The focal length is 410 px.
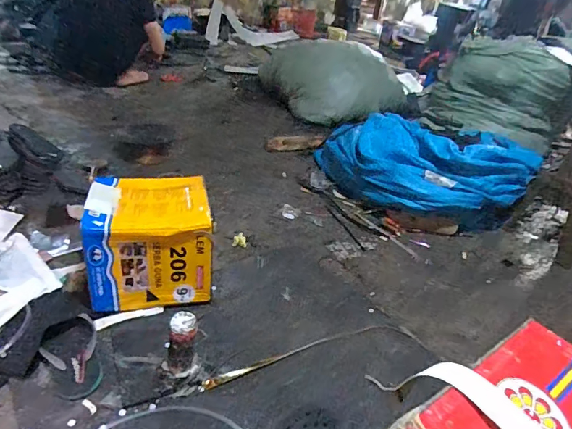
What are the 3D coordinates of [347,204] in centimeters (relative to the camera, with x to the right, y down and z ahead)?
(21.5, -3.4, 141.5)

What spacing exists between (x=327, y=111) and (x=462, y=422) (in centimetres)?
185.1

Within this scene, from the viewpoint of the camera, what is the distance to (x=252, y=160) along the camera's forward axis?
5.335 feet

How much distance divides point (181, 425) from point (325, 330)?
380 mm

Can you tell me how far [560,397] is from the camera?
1.191ft

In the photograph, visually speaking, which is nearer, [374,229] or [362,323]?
[362,323]

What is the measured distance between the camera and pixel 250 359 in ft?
2.865

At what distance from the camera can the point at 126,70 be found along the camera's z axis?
8.045ft

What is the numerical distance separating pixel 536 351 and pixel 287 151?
1379mm

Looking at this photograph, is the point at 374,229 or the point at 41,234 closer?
the point at 41,234

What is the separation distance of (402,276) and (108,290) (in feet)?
2.499

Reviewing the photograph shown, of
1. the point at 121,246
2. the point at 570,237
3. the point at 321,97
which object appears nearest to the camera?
the point at 121,246

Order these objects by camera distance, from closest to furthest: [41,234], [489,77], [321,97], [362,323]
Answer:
[362,323] < [41,234] < [489,77] < [321,97]

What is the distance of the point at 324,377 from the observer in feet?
2.757

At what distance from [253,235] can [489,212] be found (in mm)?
768

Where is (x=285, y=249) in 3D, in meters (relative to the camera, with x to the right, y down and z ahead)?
(-0.001, 0.104, 1.208)

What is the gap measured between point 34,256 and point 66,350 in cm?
33.8

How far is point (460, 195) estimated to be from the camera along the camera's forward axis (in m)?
1.229

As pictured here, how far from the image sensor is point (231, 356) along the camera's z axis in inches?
34.06

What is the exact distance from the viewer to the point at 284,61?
2.116 m

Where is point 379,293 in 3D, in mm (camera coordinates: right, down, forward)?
(246, 208, 1078)

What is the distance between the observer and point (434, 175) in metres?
1.221
